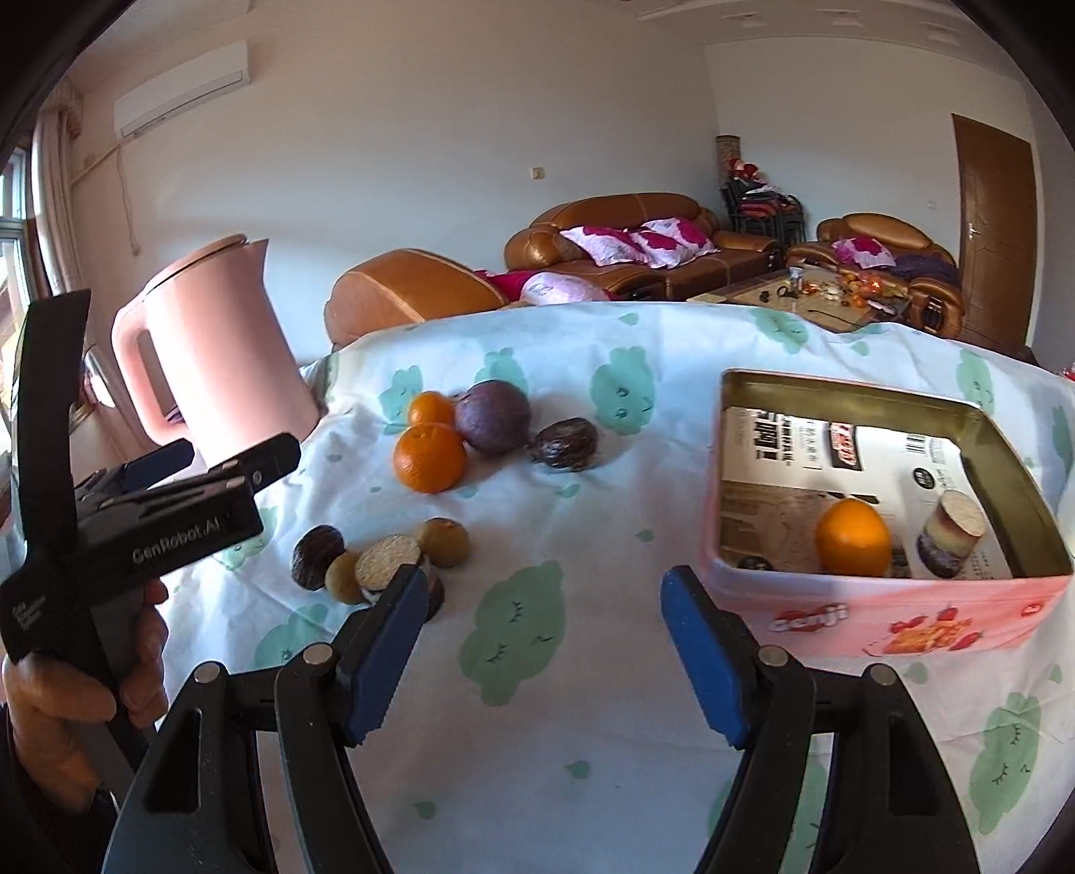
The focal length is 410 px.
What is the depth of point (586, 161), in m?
2.45
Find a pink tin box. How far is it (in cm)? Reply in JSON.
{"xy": [874, 619], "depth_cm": 10.3}
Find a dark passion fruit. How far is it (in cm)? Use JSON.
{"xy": [563, 444], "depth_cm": 23.4}
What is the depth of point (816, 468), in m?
0.20
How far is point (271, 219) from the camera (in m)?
1.51
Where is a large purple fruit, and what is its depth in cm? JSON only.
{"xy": [492, 417], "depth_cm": 24.5}
